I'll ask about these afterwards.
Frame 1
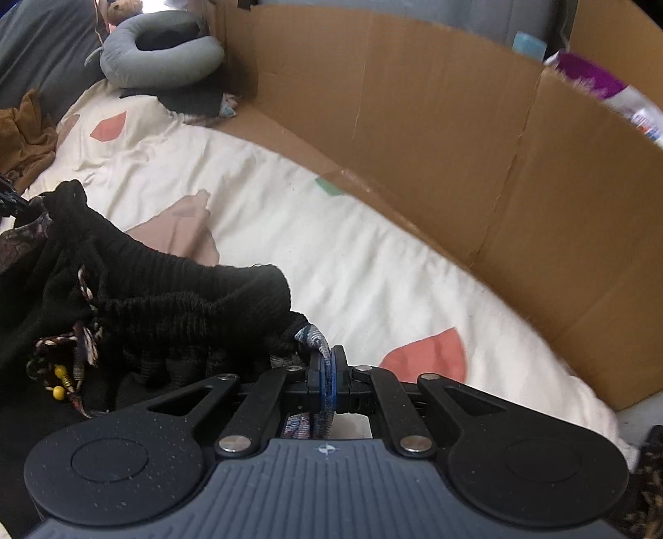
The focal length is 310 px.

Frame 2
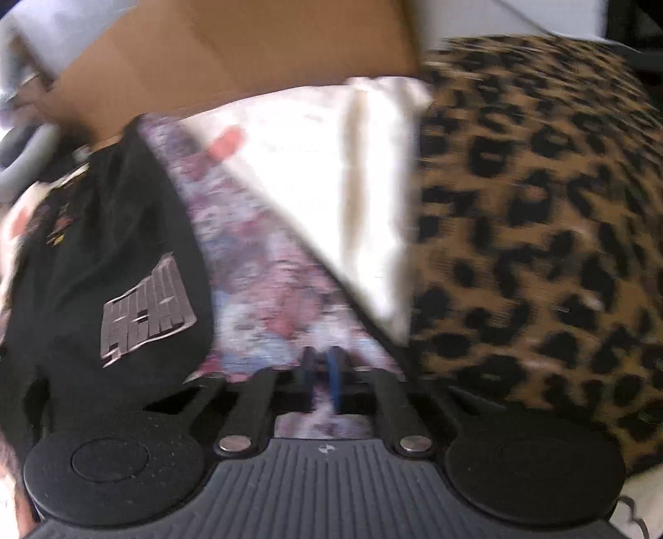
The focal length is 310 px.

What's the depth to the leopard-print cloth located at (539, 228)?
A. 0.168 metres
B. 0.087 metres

B

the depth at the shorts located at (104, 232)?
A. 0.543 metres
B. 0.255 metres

B

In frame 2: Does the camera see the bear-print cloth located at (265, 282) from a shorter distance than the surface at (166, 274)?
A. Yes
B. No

A

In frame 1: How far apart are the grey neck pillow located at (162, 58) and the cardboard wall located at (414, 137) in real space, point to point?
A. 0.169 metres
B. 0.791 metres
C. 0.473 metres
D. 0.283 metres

C

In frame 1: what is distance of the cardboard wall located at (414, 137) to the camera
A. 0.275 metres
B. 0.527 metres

A

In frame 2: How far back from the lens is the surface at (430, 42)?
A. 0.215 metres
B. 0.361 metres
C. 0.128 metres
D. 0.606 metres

A

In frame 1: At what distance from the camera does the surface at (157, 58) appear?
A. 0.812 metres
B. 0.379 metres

B

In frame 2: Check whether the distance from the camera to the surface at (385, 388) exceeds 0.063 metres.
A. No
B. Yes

B

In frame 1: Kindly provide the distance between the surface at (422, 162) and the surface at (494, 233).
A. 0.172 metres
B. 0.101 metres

B

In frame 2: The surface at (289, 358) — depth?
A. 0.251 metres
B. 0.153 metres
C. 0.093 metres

B

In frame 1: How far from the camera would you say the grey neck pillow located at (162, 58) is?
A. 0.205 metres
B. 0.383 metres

B

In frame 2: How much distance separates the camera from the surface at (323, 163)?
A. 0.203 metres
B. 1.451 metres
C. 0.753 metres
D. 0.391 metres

A

